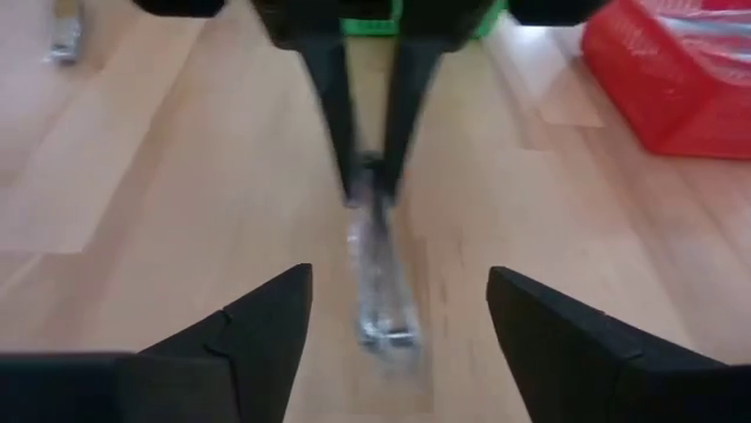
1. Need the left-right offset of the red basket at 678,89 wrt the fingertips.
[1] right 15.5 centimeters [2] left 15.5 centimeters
1
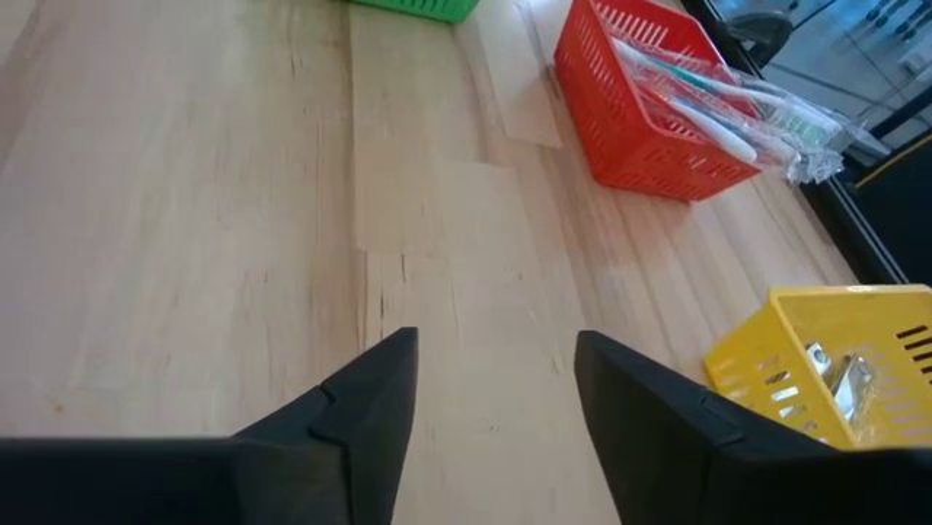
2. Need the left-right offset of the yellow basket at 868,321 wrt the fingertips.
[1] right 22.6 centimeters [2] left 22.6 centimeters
1
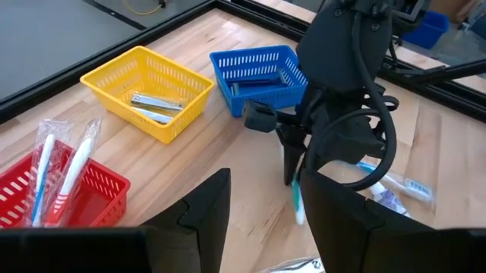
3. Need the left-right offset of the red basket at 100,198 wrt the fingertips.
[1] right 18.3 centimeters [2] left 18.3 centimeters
2
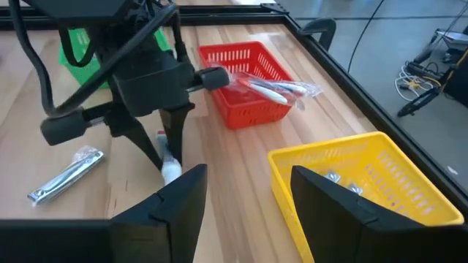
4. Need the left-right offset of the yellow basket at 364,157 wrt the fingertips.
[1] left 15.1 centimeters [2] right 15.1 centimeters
2
